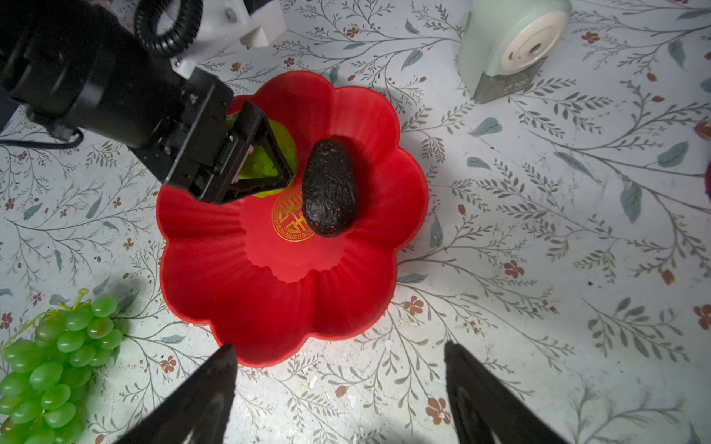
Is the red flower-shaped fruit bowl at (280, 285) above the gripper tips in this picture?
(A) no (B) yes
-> B
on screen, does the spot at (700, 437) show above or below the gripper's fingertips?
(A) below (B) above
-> A
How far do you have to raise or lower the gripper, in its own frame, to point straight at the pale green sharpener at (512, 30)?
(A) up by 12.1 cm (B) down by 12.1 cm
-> A
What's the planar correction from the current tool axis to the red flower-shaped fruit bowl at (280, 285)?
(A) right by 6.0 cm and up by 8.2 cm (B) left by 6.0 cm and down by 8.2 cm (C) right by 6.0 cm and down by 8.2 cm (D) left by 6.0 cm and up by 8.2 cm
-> B
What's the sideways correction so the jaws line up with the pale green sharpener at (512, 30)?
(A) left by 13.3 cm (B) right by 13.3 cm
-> B
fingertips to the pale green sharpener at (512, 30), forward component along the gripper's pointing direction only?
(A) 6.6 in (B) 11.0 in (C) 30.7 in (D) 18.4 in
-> A
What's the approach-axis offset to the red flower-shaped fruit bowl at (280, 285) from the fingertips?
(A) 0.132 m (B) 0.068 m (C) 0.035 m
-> A
